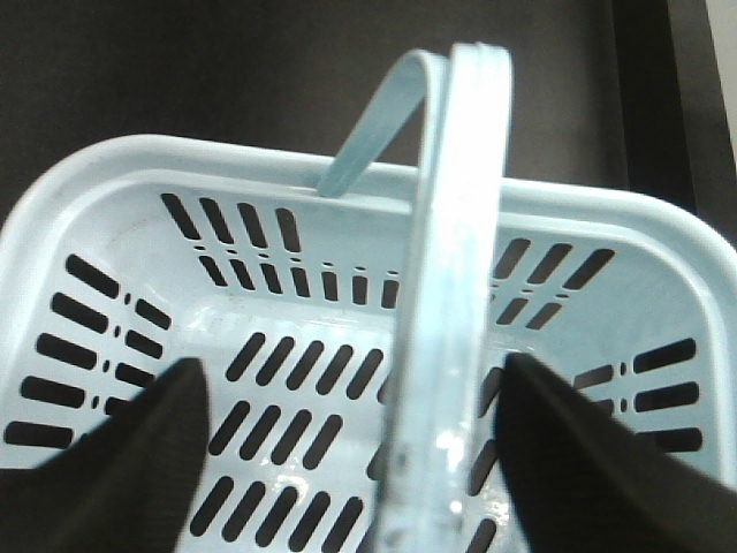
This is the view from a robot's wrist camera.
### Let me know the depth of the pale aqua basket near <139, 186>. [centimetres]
about 23.5 centimetres

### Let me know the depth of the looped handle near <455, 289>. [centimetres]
about 10.0 centimetres

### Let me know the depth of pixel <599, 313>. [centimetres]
about 27.0 centimetres

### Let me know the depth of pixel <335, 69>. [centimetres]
about 43.9 centimetres

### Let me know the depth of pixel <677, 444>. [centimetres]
about 22.5 centimetres

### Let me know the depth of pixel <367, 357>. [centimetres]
about 35.1 centimetres

